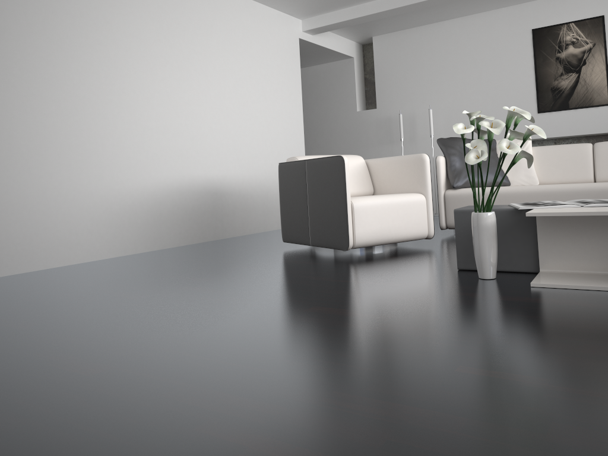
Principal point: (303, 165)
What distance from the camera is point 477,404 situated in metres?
1.11

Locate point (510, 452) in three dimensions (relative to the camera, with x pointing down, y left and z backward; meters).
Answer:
(0.50, -0.36, -0.91)

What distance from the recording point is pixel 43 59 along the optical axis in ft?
12.0

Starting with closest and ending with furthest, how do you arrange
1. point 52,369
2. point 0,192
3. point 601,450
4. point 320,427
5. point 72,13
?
point 601,450, point 320,427, point 52,369, point 0,192, point 72,13

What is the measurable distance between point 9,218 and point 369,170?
2586 millimetres

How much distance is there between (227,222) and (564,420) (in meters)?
4.27

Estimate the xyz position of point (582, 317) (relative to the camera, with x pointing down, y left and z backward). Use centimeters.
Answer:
(50, -92, -173)

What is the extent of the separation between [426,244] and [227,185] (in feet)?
7.08

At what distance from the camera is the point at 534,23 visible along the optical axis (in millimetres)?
6176

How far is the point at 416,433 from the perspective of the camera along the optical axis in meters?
1.00

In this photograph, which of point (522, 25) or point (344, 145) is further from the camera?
point (344, 145)

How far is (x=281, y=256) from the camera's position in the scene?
3569mm

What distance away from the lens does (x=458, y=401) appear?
3.72 feet

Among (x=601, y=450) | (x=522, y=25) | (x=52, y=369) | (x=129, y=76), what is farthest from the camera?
(x=522, y=25)

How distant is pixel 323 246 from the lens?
3537mm

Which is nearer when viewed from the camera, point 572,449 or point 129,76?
point 572,449

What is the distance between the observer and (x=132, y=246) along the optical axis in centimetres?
417

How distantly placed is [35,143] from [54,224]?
58 cm

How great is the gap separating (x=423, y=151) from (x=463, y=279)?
463 centimetres

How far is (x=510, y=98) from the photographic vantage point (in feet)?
20.8

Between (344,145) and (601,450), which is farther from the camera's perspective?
(344,145)

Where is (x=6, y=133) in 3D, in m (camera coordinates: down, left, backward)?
(-0.21, 1.94, -3.42)

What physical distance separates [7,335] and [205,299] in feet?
2.52
